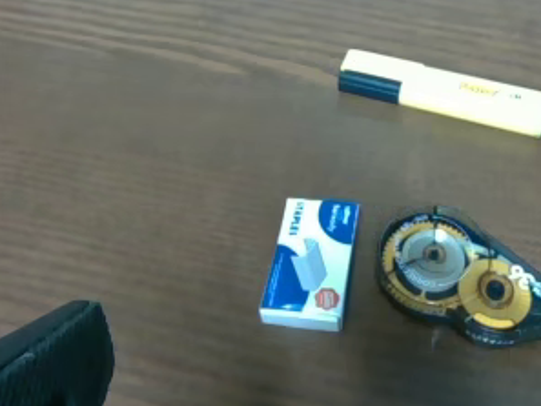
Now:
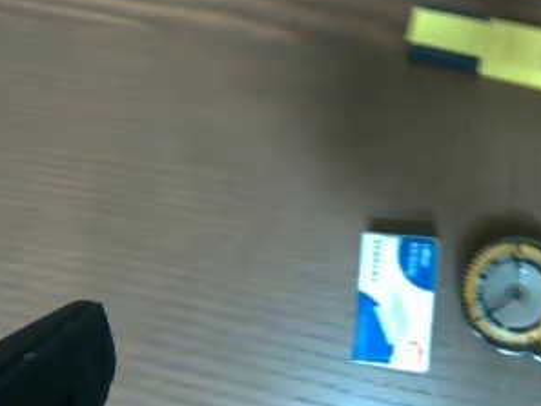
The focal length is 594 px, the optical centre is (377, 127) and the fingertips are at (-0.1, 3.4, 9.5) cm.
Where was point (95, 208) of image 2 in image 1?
[10, 181]
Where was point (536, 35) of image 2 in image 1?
[447, 73]
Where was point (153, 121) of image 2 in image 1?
[95, 118]
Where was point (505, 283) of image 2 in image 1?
[423, 242]
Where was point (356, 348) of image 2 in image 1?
[267, 294]
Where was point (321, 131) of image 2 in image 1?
[254, 135]
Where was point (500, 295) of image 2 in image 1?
[417, 258]
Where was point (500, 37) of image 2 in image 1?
[417, 71]
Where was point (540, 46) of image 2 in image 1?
[450, 80]
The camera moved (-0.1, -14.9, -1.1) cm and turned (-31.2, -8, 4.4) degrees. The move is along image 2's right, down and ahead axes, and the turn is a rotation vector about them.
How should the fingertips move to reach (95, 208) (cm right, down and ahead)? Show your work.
In image 1: (10, 181)
Lens distortion: small
With the camera's turn undone = (10, 181) rotated by (31.2, 8, -4.4) degrees = (83, -127)
Shift in y = -127 - 208 = -335 px
Pixels from centre = -127 - 127 = -254 px
Depth = (focal length · move down - pixels from centre · move ahead) / shift = (594 · (-14.9) - (-254) · (-1.1)) / (-335) = (-8850.6 - 279.4) / (-335) = -9130 / (-335) = 27.3 cm
Right of the camera ≈ -13.1 cm
Down from the camera ≈ 3.8 cm
From the fingertips = (right, down, depth) - fingertips = (-13.1, 3.8, 27.3) - (-0.1, 3.4, 9.5) = (-13.0, 0.4, 17.8) cm
Between the fingers? no
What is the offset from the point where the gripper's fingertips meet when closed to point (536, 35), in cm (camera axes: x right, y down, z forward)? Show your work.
In image 1: (447, 73)
Lens distortion: small
With the camera's turn undone = (447, 73) rotated by (31.2, 8, -4.4) degrees = (543, -331)
Shift in y = -331 - 35 = -366 px
Pixels from centre = -331 - 127 = -458 px
Depth = (focal length · move down - pixels from centre · move ahead) / shift = (594 · (-14.9) - (-458) · (-1.1)) / (-366) = (-8850.6 - 503.8) / (-366) = -9354.4 / (-366) = 25.6 cm
Right of the camera = (x - centre x) · depth / focal length = (536 - 377) · 25.6 / 594 = 6.9 cm
Down from the camera = (y - centre y) · depth / focal length = (35 - 127) · 25.6 / 594 = -4.0 cm
From the fingertips = (right, down, depth) - fingertips = (6.9, -4.0, 25.6) - (-0.1, 3.4, 9.5) = (7.0, -7.4, 16.1) cm
Between the fingers? no
